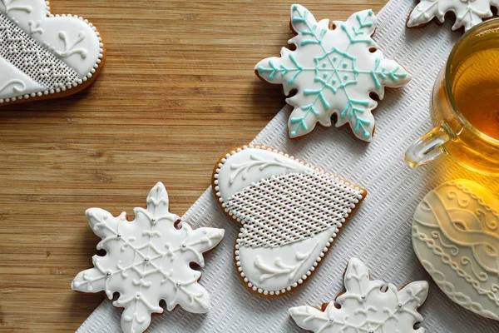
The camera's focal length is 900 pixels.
I need the width of the teal iced snowflake cookie at (333, 73). Report lengths in centimeters. 7.3 centimetres
